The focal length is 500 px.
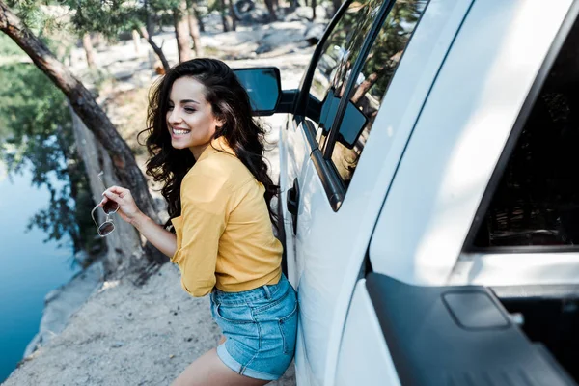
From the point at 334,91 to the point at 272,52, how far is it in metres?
18.6

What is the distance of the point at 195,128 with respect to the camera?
6.07 feet

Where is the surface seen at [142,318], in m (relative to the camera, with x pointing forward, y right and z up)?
(4.56, -1.34, -1.15)

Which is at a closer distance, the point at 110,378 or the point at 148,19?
the point at 110,378

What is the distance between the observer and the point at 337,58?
2.29 meters

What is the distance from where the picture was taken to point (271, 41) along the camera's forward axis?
852 inches

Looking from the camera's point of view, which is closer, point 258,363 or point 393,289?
point 393,289

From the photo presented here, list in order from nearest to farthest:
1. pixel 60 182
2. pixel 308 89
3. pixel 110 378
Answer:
pixel 308 89, pixel 110 378, pixel 60 182

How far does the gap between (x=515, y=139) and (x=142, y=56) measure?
83.0 ft

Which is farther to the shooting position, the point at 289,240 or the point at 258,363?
the point at 289,240

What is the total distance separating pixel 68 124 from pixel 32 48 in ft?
51.7

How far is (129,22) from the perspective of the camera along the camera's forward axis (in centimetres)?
616

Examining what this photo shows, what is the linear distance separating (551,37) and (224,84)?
1.29 meters

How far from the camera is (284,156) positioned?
112 inches

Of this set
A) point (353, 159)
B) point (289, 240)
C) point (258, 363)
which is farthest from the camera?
point (289, 240)

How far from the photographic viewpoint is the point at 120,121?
1261cm

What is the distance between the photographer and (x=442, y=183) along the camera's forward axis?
2.88 feet

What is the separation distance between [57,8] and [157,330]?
3465mm

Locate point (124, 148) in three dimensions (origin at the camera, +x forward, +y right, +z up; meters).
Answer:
(5.54, -1.82, 0.50)

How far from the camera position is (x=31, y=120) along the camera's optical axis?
2036 cm

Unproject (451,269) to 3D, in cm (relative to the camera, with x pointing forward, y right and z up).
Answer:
(91, 29, -14)

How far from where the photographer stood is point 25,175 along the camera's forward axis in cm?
2362

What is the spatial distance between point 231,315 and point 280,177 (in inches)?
50.5
